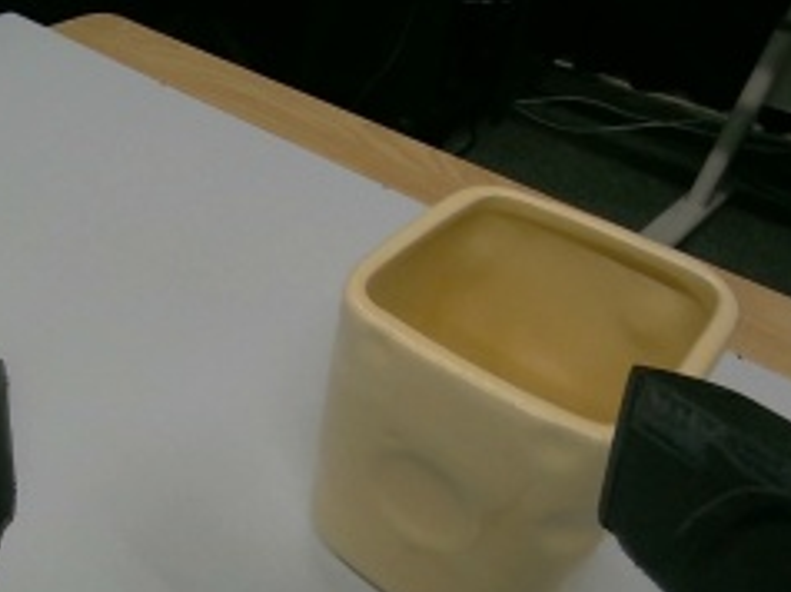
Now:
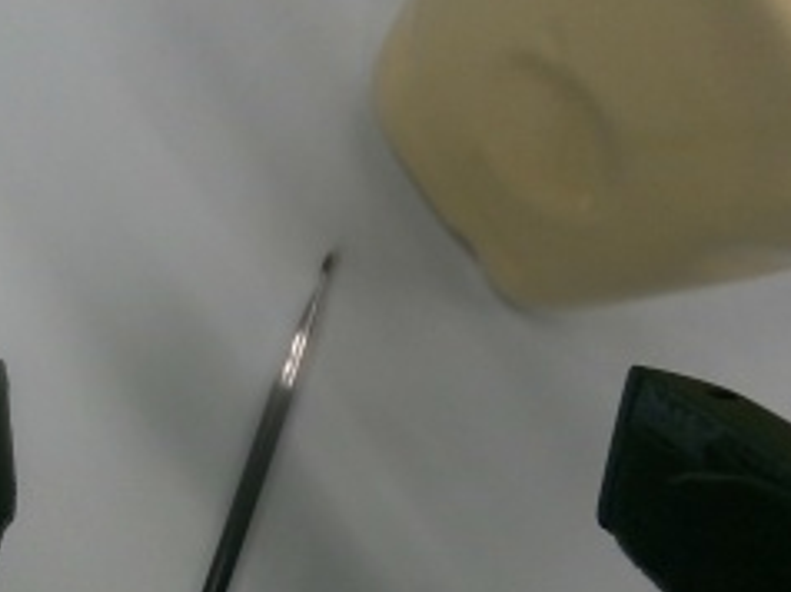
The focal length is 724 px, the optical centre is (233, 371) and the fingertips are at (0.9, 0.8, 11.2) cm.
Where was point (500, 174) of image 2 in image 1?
[407, 536]
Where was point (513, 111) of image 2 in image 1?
[394, 487]
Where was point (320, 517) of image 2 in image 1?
out of view
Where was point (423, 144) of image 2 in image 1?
[358, 539]
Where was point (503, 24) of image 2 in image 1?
[367, 439]
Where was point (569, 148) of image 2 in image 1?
[433, 496]
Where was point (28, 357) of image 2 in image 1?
out of view
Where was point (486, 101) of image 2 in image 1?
[378, 489]
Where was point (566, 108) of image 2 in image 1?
[424, 474]
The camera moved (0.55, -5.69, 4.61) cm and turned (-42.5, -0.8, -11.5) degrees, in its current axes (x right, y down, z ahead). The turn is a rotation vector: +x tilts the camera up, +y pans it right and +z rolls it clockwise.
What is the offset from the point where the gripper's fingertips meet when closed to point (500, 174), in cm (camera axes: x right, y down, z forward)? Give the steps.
Same point in image 1: (407, 536)
Lens distortion: small
Without the rotation = (407, 536) rotated by (42.5, 0.8, 11.5) degrees = (456, 2)
Shift in y = 2 - 174 = -172 px
Pixels from centre = 2 - 371 = -369 px
Depth = (focal length * move down - pixels from centre * move ahead) / shift = (724 * (-5.69) - (-369) * 4.61) / (-172) = (-4119.56 - (-1701.09)) / (-172) = -2418.47 / (-172) = 14.1 cm
Right of the camera = (x - centre x) * depth / focal length = (500 - 233) * 14.1 / 724 = 5.2 cm
Down from the camera = (y - centre y) * depth / focal length = (174 - 371) * 14.1 / 724 = -3.8 cm
From the fingertips = (right, down, depth) - fingertips = (5.2, -3.8, 14.1) - (0.9, 0.8, 11.2) = (4.3, -4.6, 2.9) cm
Between the fingers? no
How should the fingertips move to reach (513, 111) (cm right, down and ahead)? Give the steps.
Same point in image 1: (394, 487)
Lens distortion: small
Without the rotation = (394, 487) rotated by (42.5, 0.8, 11.5) degrees = (463, -61)
Shift in y = -61 - 111 = -172 px
Pixels from centre = -61 - 371 = -432 px
Depth = (focal length * move down - pixels from centre * move ahead) / shift = (724 * (-5.69) - (-432) * 4.61) / (-172) = (-4119.56 - (-1991.52)) / (-172) = -2128.04 / (-172) = 12.4 cm
Right of the camera = (x - centre x) * depth / focal length = (513 - 233) * 12.4 / 724 = 4.8 cm
Down from the camera = (y - centre y) * depth / focal length = (111 - 371) * 12.4 / 724 = -4.5 cm
From the fingertips = (right, down, depth) - fingertips = (4.8, -4.5, 12.4) - (0.9, 0.8, 11.2) = (3.9, -5.3, 1.2) cm
Between the fingers? no
